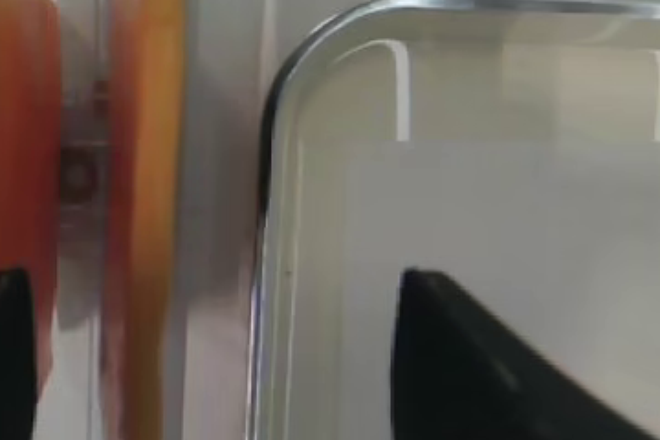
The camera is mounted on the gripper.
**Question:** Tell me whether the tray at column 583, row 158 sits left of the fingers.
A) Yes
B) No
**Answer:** B

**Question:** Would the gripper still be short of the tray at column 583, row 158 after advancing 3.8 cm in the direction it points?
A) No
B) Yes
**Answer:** B

